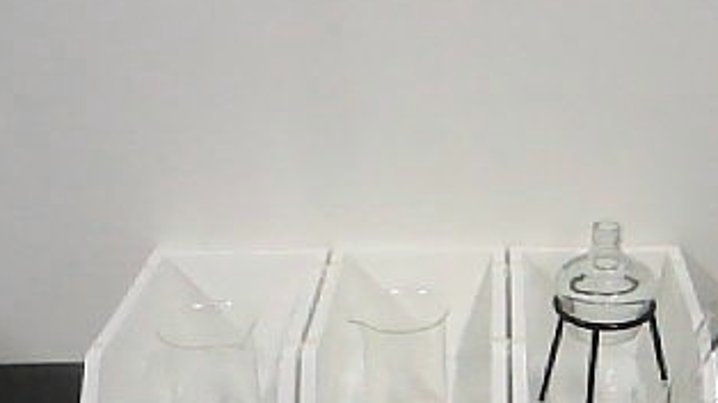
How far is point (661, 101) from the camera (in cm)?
96.0
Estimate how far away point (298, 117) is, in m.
0.960
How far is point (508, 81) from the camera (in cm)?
95.2
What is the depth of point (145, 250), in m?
1.008
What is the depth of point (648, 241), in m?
1.013
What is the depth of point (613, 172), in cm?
98.8
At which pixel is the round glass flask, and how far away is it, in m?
(602, 305), 0.894 m
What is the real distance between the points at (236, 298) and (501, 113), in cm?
28.9
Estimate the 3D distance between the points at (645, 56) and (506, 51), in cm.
11.7
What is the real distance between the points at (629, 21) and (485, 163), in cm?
17.3
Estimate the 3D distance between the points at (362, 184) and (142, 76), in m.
0.204
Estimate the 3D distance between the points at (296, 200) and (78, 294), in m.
0.227
